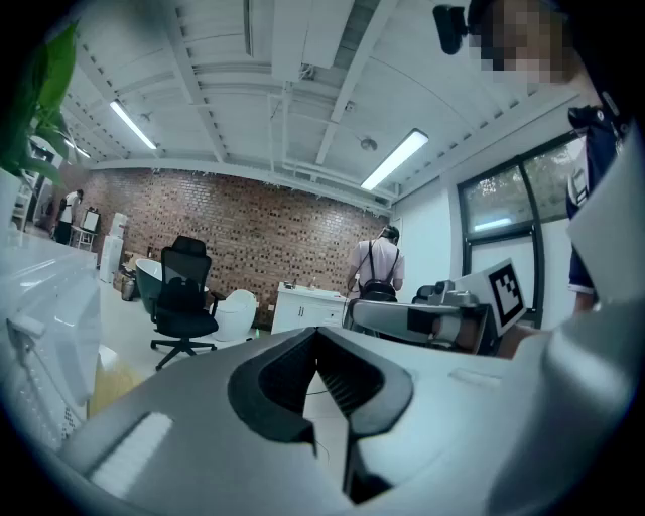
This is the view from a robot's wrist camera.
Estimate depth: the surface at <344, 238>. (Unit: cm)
Roughly 259.4 cm.
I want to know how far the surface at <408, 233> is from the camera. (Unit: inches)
The surface at <408, 233> sits about 90.0 in away.
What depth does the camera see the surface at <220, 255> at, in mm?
Approximately 2169 mm.
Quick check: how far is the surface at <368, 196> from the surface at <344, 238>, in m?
About 0.997 m.
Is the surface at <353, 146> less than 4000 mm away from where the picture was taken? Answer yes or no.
yes
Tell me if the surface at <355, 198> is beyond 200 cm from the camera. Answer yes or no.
yes
